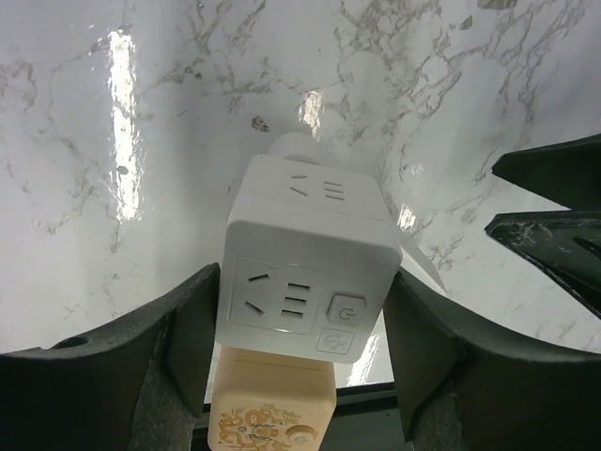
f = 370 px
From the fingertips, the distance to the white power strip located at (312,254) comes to 33 millimetres.
